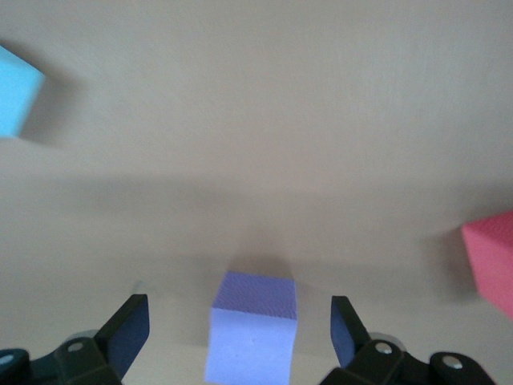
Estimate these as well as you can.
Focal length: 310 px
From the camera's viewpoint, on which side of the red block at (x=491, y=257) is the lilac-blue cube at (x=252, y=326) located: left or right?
Left.
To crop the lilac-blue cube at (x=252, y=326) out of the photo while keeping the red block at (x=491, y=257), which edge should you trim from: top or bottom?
Bottom.
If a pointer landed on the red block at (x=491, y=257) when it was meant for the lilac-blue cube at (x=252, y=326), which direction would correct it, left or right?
Left.
